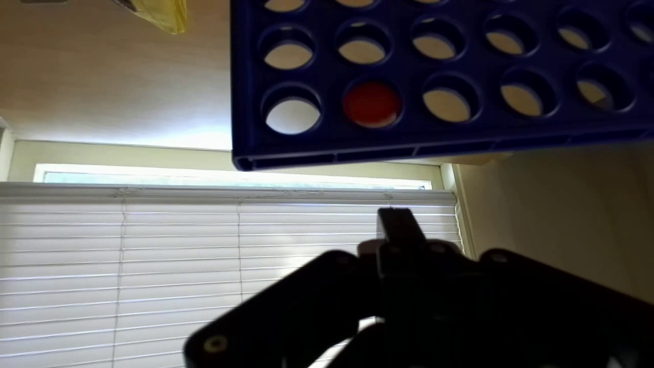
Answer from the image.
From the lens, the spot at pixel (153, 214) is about 0.674 meters away.
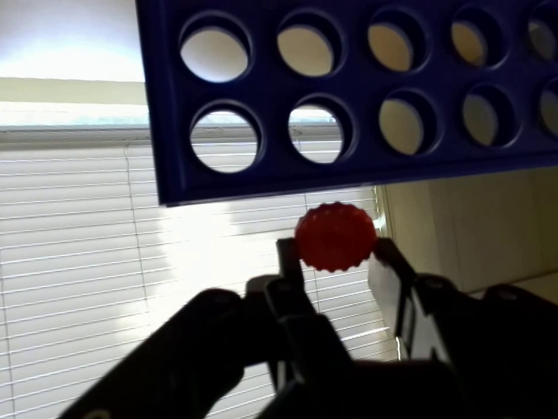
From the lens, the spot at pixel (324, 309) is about 0.831 meters away.
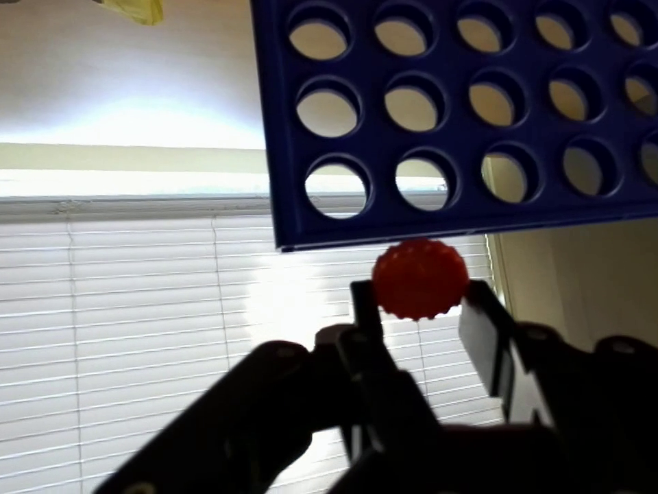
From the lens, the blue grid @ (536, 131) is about 0.210 meters away.
